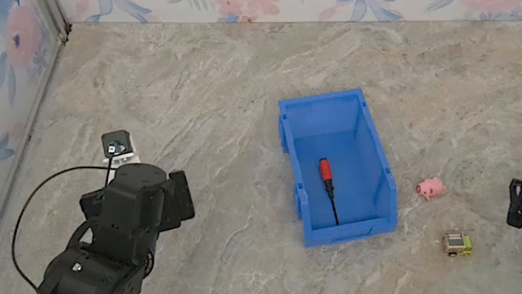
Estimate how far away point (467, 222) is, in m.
0.940
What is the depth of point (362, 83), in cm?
112.9
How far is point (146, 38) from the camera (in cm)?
120.6
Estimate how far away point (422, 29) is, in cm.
122.5
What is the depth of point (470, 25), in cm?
123.5
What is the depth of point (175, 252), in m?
0.906
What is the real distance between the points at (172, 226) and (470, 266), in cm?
49.1
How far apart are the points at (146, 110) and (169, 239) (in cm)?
27.6
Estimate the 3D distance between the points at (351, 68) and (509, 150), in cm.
34.5
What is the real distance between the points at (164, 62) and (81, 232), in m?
0.605
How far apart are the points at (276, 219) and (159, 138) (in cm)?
27.8
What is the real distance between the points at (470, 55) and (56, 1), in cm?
90.6
